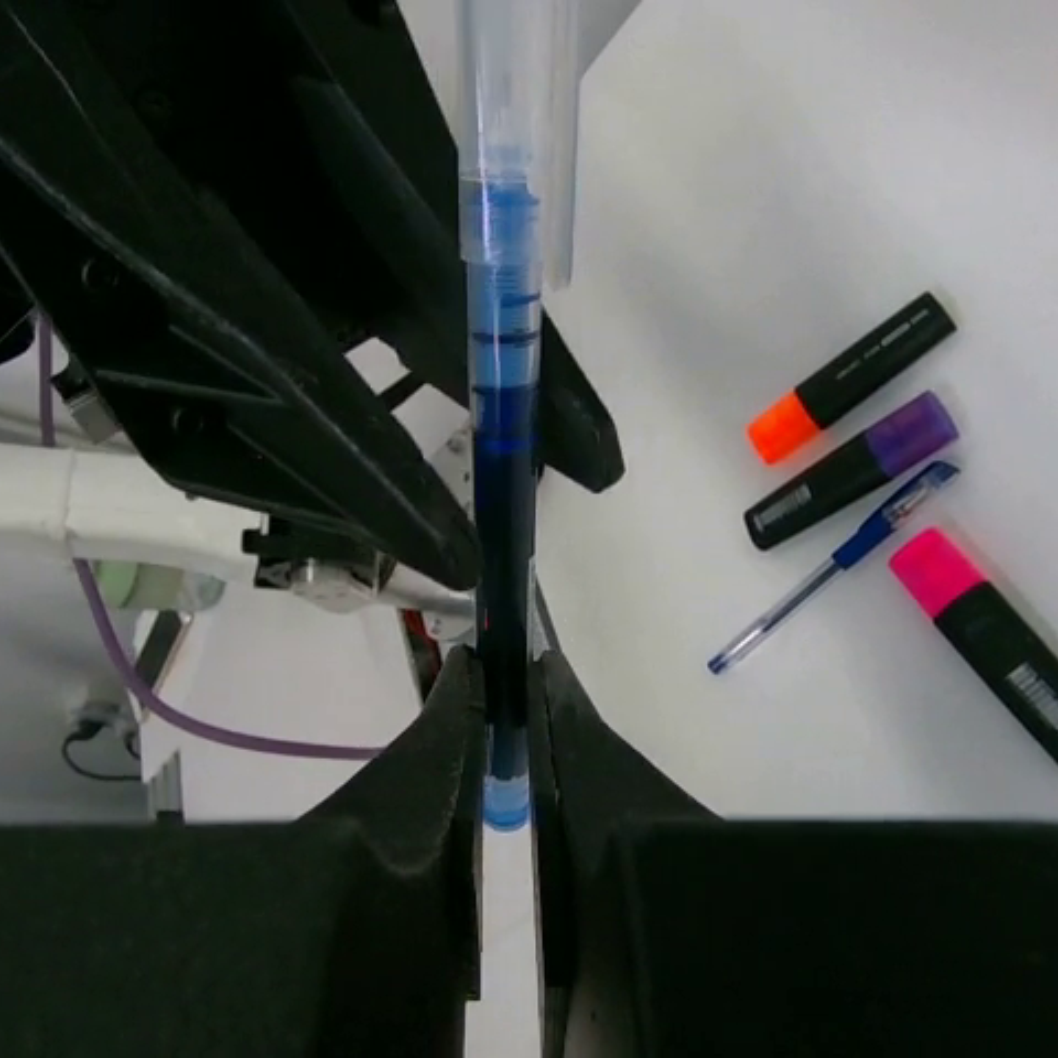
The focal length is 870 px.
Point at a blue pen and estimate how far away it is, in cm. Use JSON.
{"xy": [935, 474], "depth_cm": 37.2}
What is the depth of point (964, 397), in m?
0.375
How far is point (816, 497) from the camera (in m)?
0.405
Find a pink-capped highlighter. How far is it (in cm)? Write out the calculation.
Location: (964, 605)
Edges: (976, 673), (1028, 628)
Apparent span = sqrt((1028 - 976)**2 + (673 - 628)**2) = 69 px
Actual span ~ 2.5 cm
Distance from the camera = focal length * actual span / apparent span = 870 * 2.5 / 69 = 31.5 cm
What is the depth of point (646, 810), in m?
0.080
